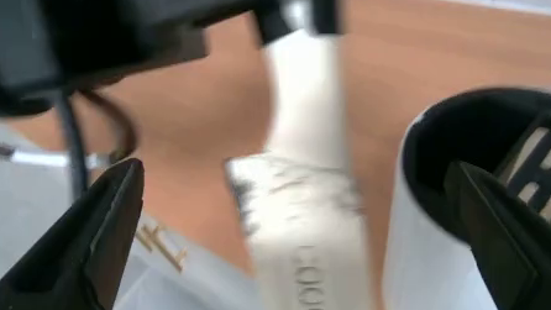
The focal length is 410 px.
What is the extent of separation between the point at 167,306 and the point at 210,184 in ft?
3.167

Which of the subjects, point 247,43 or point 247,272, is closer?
point 247,272

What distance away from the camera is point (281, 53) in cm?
15.4

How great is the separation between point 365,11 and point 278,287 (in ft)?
2.524

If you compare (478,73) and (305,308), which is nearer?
(305,308)

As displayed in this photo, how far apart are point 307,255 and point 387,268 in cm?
22.6

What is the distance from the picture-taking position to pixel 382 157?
54.9cm

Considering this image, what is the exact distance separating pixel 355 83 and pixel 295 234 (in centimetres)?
54.4

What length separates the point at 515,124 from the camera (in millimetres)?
293

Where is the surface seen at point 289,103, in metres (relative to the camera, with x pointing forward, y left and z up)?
(0.159, -0.006, 0.020)

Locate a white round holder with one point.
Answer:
[431,299]

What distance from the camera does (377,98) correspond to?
0.640m

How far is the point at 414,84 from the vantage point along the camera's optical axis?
64.6 cm

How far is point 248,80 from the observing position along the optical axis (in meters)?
0.746

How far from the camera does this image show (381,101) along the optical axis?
0.631m

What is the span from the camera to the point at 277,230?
0.166 metres

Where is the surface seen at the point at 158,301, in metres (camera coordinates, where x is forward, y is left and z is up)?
(1.378, 0.414, -0.523)

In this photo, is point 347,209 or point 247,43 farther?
point 247,43
